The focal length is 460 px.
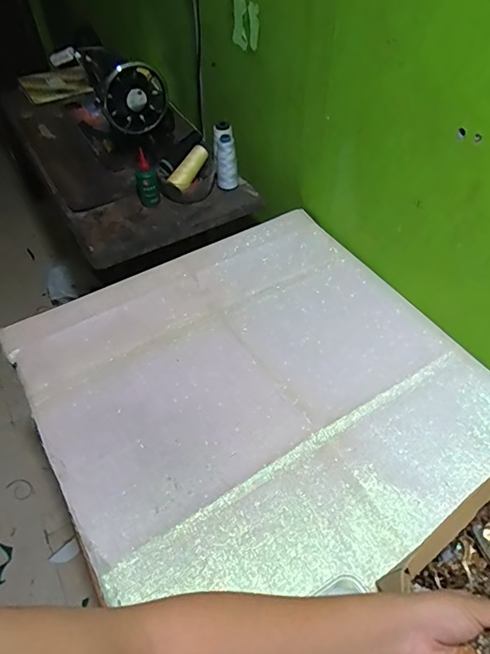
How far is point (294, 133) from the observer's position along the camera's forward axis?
0.908 metres

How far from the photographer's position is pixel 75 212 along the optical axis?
3.231ft

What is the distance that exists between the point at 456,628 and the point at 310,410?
1.055ft

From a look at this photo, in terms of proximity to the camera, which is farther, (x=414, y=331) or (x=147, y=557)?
(x=414, y=331)

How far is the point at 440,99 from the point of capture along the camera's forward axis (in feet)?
1.900

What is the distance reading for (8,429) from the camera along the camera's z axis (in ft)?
4.910

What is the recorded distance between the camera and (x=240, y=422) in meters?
0.641

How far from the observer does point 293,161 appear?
94.2 centimetres

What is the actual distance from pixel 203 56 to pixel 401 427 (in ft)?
3.112

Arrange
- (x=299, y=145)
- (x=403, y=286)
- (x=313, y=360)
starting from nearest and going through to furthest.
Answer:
(x=313, y=360) < (x=403, y=286) < (x=299, y=145)

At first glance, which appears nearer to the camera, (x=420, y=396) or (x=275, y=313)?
(x=420, y=396)

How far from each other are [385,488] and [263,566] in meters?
0.179

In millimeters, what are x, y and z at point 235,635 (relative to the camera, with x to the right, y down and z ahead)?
(-7, 218, 323)

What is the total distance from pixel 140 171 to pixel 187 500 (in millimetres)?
663

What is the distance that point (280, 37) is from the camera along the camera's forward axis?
82.4cm

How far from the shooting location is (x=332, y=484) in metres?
0.581

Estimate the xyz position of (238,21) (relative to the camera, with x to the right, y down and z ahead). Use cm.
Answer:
(-1.3, -60.8, 91.0)

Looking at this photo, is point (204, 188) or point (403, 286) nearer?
point (403, 286)

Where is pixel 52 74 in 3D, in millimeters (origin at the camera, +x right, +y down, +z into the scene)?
(-580, -760, 1372)

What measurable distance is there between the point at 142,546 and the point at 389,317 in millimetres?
509

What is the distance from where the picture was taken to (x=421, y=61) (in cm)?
58.5

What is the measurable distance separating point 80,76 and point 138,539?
139.9 cm

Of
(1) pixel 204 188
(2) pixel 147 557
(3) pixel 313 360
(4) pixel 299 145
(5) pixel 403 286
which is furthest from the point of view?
(1) pixel 204 188
